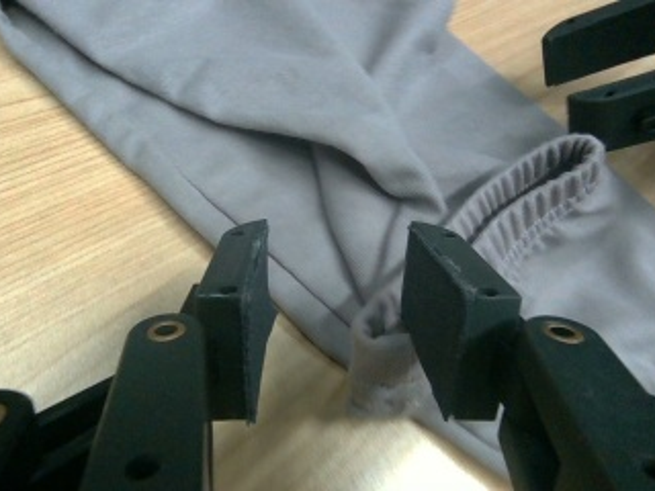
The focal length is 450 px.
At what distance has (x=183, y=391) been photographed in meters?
0.056

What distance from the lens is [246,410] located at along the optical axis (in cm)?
7.6

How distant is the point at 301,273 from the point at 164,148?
67 millimetres

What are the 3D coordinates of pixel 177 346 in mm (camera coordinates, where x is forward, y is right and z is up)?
(64, -22, -15)

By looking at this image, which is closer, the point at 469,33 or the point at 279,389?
the point at 279,389

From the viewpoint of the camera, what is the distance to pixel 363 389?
0.384 feet

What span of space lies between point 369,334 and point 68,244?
0.092m

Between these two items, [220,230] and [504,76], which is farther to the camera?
[504,76]

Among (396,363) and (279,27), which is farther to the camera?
(279,27)

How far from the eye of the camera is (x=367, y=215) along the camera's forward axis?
0.484ft

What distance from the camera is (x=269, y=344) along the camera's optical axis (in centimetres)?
12.6

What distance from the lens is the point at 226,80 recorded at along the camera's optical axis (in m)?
0.170

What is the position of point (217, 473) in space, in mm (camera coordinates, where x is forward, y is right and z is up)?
(106, -27, -56)

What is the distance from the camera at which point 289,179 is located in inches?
6.23

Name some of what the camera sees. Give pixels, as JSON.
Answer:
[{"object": "thicker ribbed elastic band", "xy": [527, 179]}]

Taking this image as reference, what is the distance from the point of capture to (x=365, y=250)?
13.8 centimetres

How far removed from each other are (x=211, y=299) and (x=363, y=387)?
5.9 centimetres

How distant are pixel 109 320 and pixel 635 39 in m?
0.211
